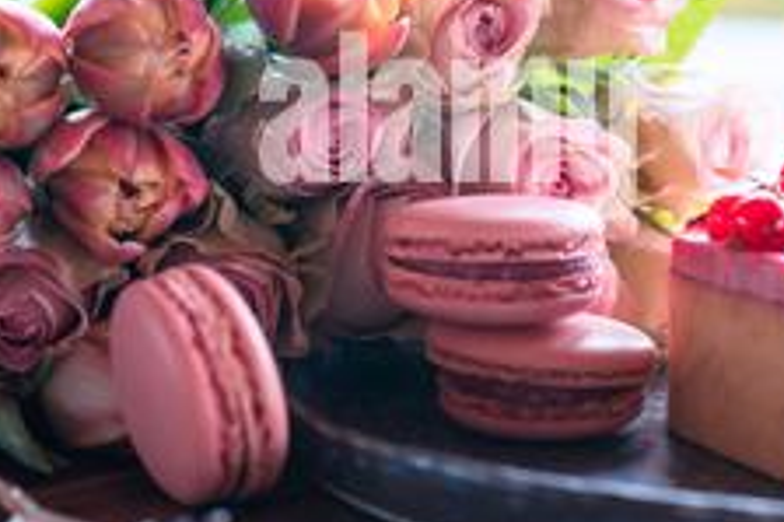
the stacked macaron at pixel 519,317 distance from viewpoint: 50.1 cm
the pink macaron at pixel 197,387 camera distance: 47.3 cm
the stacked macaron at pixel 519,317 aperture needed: 4.7 cm
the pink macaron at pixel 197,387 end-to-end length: 4.6 cm
